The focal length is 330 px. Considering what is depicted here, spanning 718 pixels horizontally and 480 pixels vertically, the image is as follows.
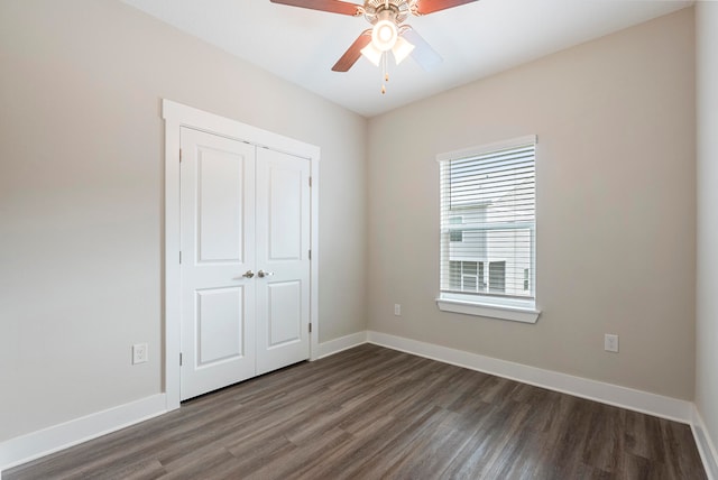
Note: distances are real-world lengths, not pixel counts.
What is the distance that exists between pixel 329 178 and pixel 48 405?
279cm

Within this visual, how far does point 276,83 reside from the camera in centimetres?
311

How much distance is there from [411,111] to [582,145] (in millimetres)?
1747

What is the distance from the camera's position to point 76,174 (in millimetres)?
1999

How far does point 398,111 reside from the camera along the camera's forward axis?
3807mm

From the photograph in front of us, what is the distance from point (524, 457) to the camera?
6.08 ft

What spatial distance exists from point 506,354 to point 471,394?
0.58 m

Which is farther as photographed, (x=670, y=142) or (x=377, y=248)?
(x=377, y=248)

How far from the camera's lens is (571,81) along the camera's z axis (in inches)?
104

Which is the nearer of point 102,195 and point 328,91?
point 102,195

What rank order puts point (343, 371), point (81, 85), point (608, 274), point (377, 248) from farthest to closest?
point (377, 248), point (343, 371), point (608, 274), point (81, 85)

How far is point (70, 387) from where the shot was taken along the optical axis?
1968 millimetres

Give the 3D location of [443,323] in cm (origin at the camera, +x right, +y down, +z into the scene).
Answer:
(87, 86, 340)

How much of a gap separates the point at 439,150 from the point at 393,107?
0.82 meters

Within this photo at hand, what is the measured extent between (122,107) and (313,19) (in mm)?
1412

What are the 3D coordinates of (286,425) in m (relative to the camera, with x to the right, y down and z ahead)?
(-0.48, 1.22, 2.17)

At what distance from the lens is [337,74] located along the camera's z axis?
120 inches

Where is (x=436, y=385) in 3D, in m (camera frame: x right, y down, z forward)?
(0.66, 1.23, 2.81)

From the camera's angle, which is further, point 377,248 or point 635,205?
point 377,248

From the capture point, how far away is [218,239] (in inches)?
105

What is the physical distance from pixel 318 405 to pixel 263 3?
281 centimetres

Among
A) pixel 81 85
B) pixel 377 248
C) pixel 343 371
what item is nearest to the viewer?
pixel 81 85

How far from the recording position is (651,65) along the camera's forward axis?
2322 millimetres
